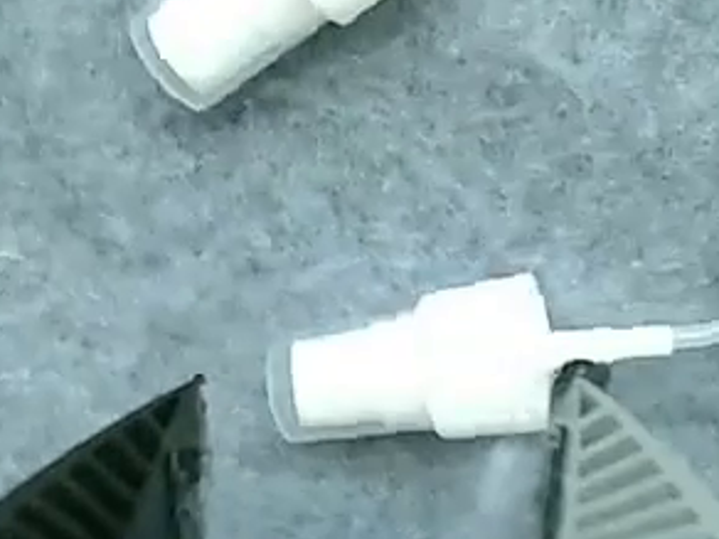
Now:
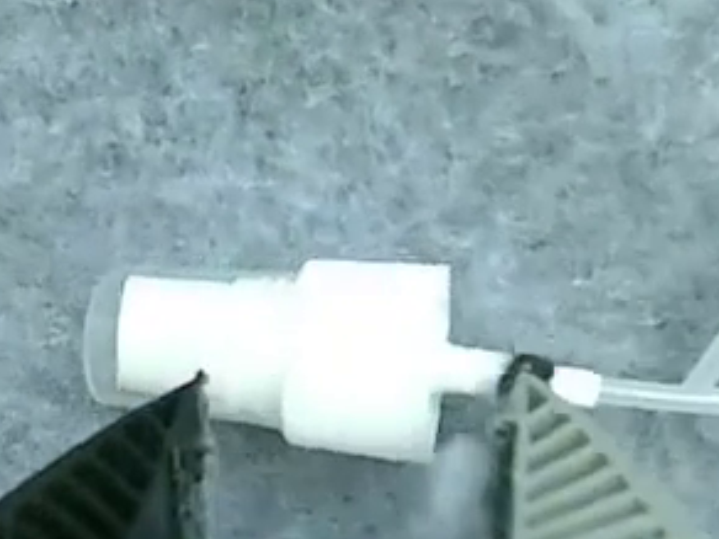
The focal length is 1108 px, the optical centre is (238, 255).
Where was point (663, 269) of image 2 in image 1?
[699, 234]
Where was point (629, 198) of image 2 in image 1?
[651, 186]
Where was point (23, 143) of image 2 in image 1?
[185, 276]
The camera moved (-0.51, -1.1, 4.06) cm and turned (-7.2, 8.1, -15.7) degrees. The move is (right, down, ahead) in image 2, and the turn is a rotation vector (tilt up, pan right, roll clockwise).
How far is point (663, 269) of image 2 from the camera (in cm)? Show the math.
Match in image 1: (699, 234)
Lens distortion: small
Without the rotation = (699, 234) rotated by (7.2, -8.1, 15.7) degrees = (535, 199)
Parallax in x = 535 - 663 = -128 px
Pixels from centre = 535 - 238 = 297 px
Depth = (focal length * move right - pixels from centre * move ahead) / parallax = (1108 * (-0.51) - 297 * 4.06) / (-128) = (-565.08 - 1205.82) / (-128) = -1770.9 / (-128) = 13.8 cm
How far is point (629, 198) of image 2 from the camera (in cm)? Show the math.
Match in image 1: (651, 186)
Lens distortion: small
Without the rotation = (651, 186) rotated by (7.2, -8.1, 15.7) degrees = (507, 142)
Parallax in x = 507 - 629 = -122 px
Pixels from centre = 507 - 238 = 269 px
Depth = (focal length * move right - pixels from centre * move ahead) / parallax = (1108 * (-0.51) - 269 * 4.06) / (-122) = (-565.08 - 1092.14) / (-122) = -1657.22 / (-122) = 13.6 cm
